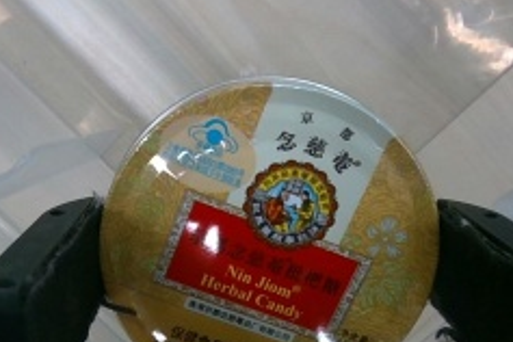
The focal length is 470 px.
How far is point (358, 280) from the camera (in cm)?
9.0
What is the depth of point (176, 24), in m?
0.18
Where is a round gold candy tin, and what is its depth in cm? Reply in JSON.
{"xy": [269, 228], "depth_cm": 8.8}
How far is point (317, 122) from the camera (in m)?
0.09
